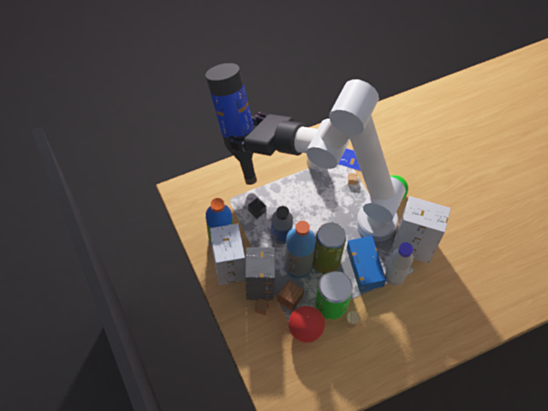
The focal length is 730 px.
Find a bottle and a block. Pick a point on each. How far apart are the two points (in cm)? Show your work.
Bottle: pixel (300, 250), depth ≈ 155.8 cm
Block: pixel (290, 295), depth ≈ 161.7 cm
Offset across the image ≈ 10.6 cm
Depth offset = 161.7 − 155.8 = 5.9 cm
Total distance = √(offset across the image² + depth offset²) = √(10.6² + 5.9²) = 12.1 cm
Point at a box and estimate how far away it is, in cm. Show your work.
Position in the image: (228, 254)
Opposite edges: (214, 256), (243, 251)
Size in pixels = √((243 − 214)² + (256 − 251)²) = 29 px
True size ≈ 6.3 cm
Distance = focal length × true size / size in pixels = 730 × 6.3 / 29 = 158.6 cm
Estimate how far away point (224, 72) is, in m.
1.587
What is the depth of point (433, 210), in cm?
159.0
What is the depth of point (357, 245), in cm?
168.2
